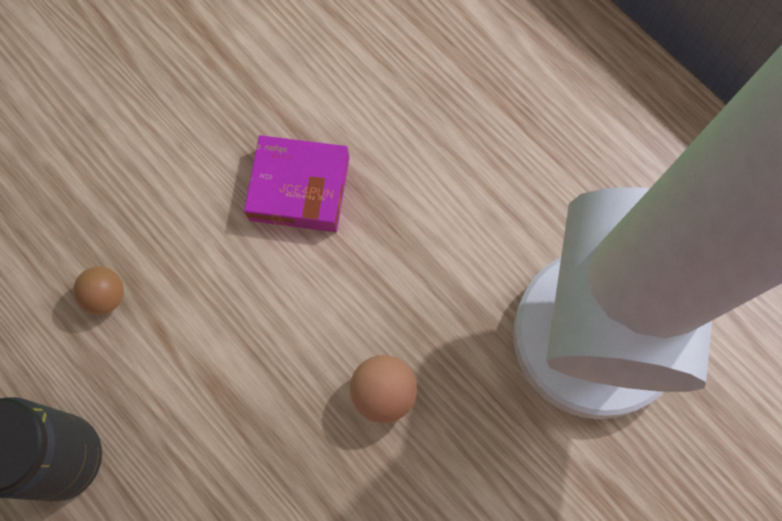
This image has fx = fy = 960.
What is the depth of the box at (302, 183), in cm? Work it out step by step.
Physical size ≈ 8.4 cm
Edge pixels: (250, 177), (343, 189)
Size in the image = √((343 - 250)² + (189 - 177)²) = 94 px
Distance = focal length · physical size / size in the image = 960 · 8.4 / 94 = 85.8 cm
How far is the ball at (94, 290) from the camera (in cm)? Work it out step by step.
Physical size ≈ 4.1 cm
Edge pixels: (73, 290), (123, 290)
Size in the image = 123 - 73 = 50 px
Distance = focal length · physical size / size in the image = 960 · 4.1 / 50 = 78.7 cm
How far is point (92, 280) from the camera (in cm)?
82.5
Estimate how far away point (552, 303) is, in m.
0.81
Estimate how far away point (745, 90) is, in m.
0.40
